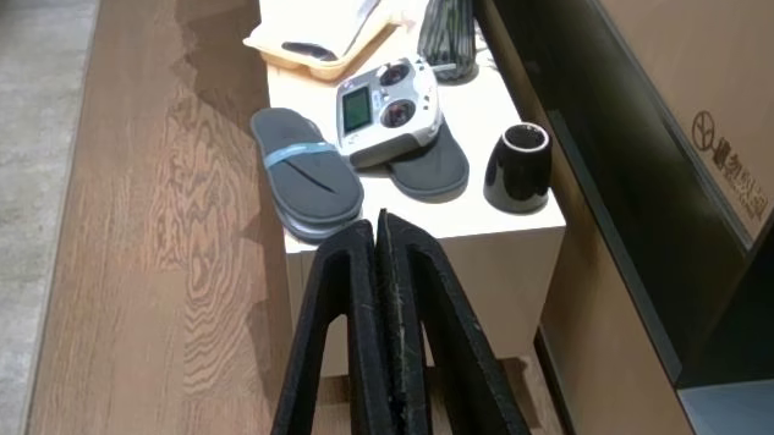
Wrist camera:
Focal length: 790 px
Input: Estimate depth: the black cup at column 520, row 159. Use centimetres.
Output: Roughly 105.2 centimetres.
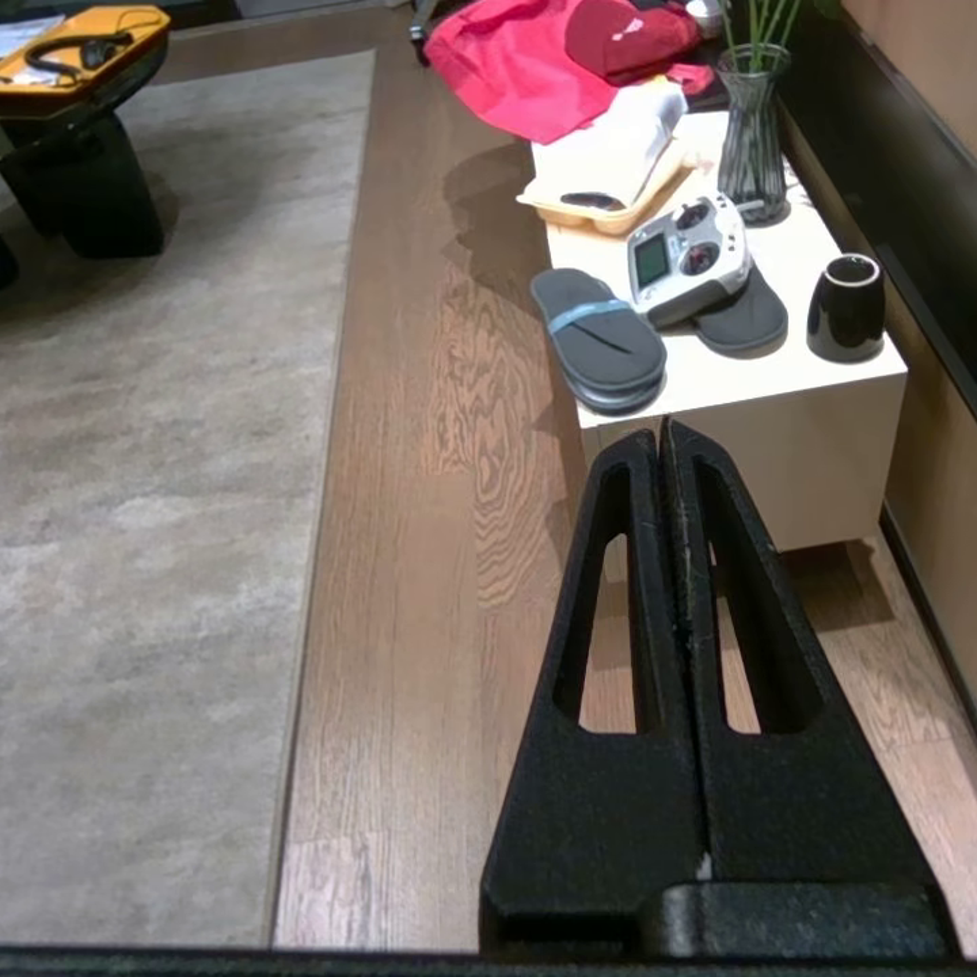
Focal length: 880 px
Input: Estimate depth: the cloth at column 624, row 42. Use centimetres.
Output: Roughly 157.7 centimetres.
